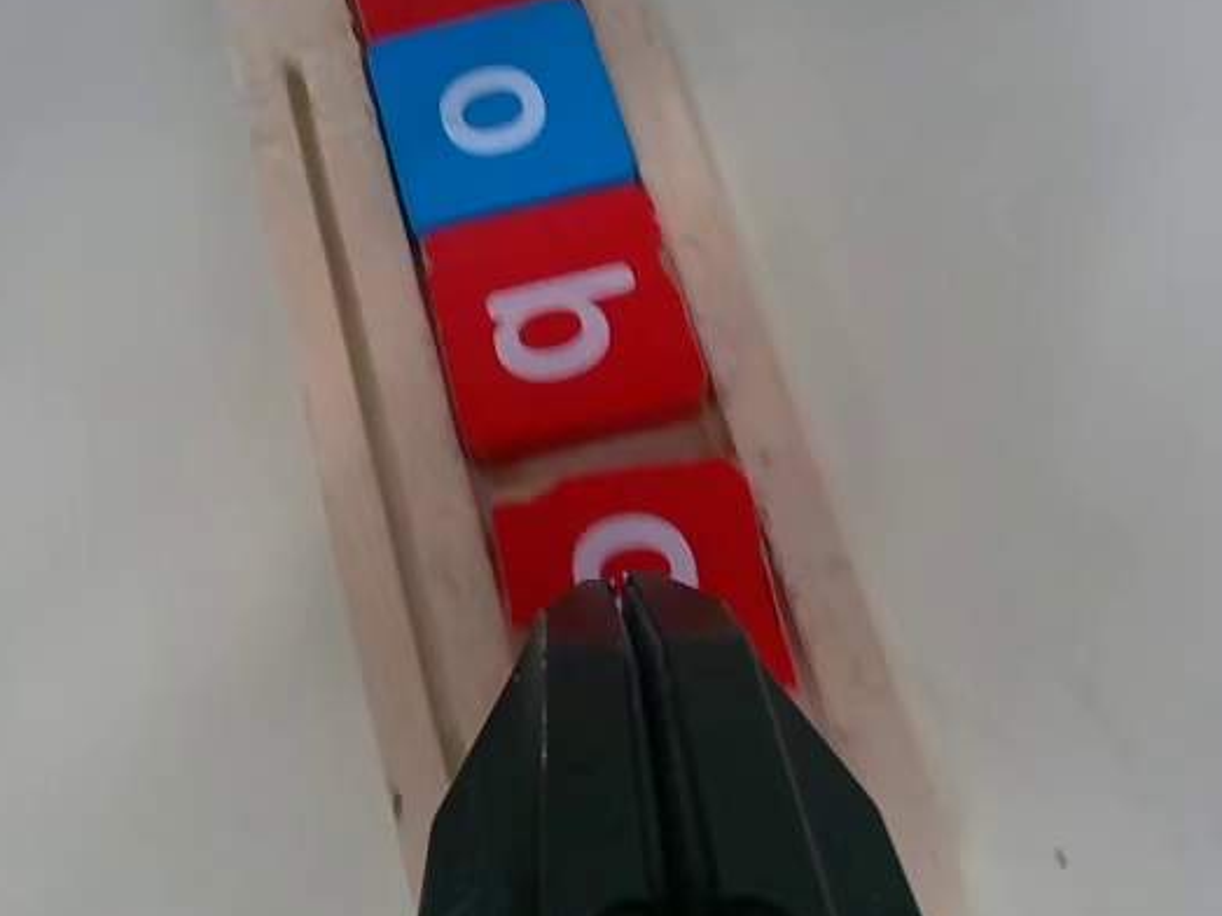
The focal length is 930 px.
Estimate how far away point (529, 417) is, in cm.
11.4
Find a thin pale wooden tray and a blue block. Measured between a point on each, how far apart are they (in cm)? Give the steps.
Thin pale wooden tray: pixel (407, 498), depth: about 11.6 cm
Blue block: pixel (501, 118), depth: about 12.1 cm
Difference across the image: about 5.2 cm
Depth difference = 12.1 - 11.6 = 0.5 cm
Straight-line distance = sqrt(difference across the image^2 + depth difference^2) = sqrt(5.2^2 + 0.5^2) = 5.2 cm
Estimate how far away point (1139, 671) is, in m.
0.125
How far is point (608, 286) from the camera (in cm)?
11.7
